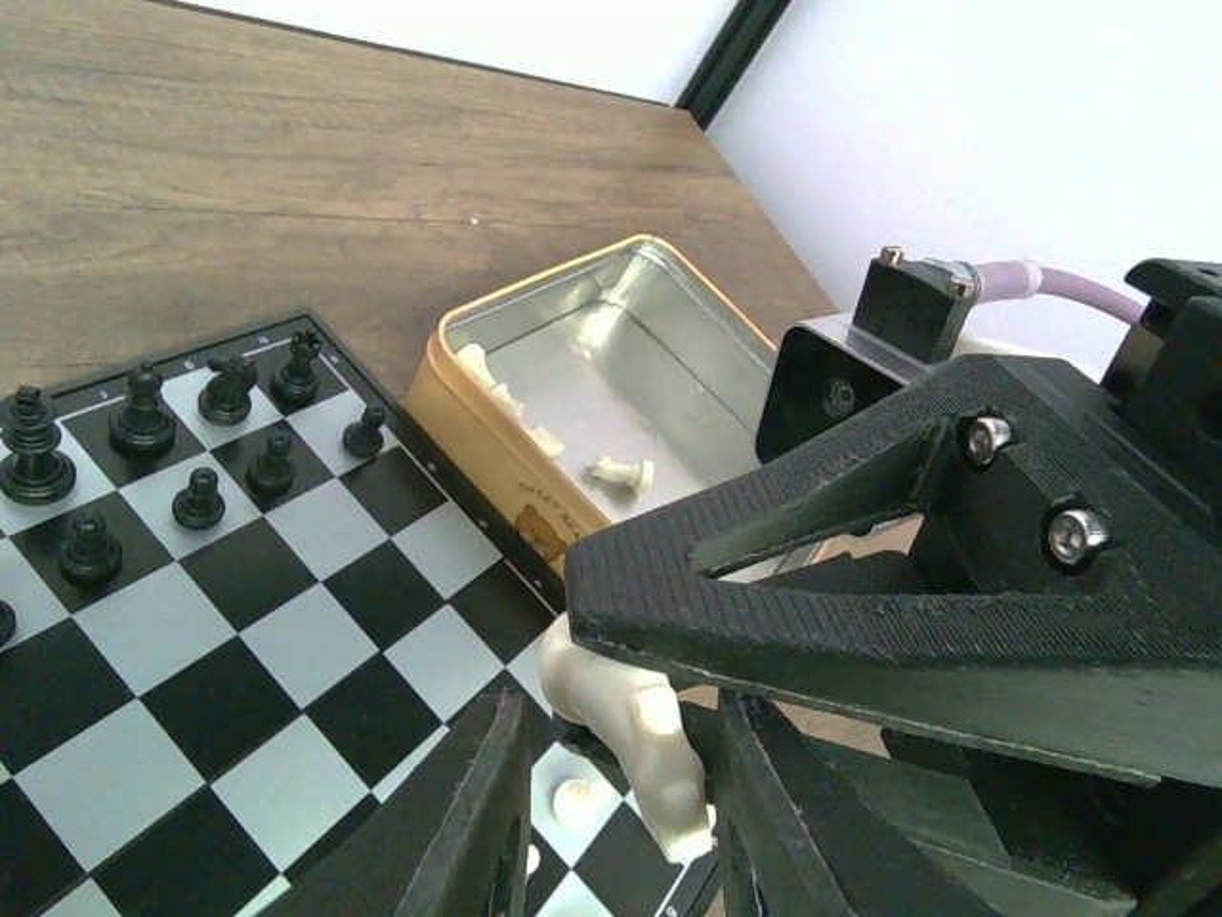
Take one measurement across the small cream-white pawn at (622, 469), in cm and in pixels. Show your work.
True size ≈ 2.8 cm
Opposite edges: (598, 460), (651, 480)
Apparent size = √((651 − 598)² + (480 − 460)²) = 57 px
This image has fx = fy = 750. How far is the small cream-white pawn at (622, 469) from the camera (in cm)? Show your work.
Depth = focal length × true size / apparent size = 750 × 2.8 / 57 = 36.8 cm
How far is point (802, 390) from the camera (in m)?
0.181
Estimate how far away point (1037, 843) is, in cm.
10.2
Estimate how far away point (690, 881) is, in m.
0.262
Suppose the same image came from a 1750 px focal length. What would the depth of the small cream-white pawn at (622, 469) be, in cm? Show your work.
Depth = focal length × true size / apparent size = 1750 × 2.8 / 57 = 86.0 cm
